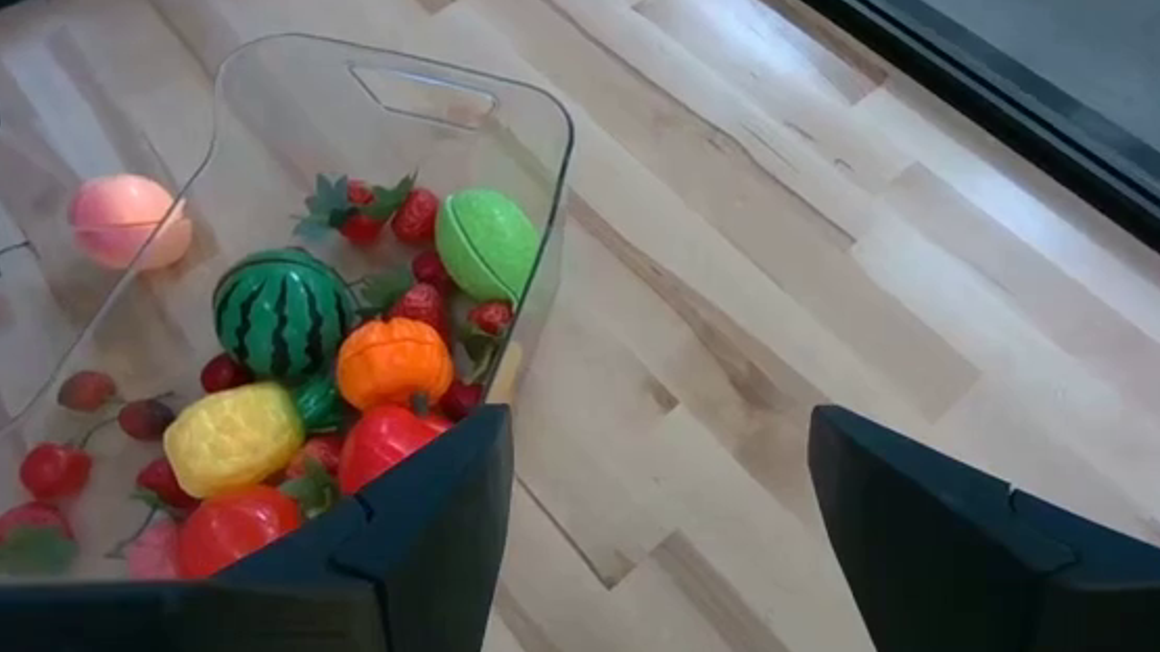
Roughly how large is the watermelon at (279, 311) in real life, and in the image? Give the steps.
Physical size ≈ 6.1 cm
Edges: (222, 276), (337, 348)
Apparent size = √((337 − 222)² + (348 − 276)²) = 136 px
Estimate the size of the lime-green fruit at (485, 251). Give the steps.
Physical size ≈ 5.9 cm
Edges: (479, 300), (493, 190)
Apparent size = √((493 − 479)² + (300 − 190)²) = 111 px
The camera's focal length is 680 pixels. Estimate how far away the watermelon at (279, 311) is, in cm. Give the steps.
Depth = focal length × physical size / apparent size = 680 × 6.1 / 136 = 30.5 cm
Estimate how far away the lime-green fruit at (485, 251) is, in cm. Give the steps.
Depth = focal length × physical size / apparent size = 680 × 5.9 / 111 = 36.1 cm
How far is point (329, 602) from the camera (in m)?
0.05
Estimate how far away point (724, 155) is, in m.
0.42
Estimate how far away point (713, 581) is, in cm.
31.2
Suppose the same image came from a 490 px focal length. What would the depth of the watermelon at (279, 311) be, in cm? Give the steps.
Depth = focal length × physical size / apparent size = 490 × 6.1 / 136 = 22.0 cm
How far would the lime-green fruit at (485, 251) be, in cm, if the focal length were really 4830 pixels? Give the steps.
Depth = focal length × physical size / apparent size = 4830 × 5.9 / 111 = 256.7 cm
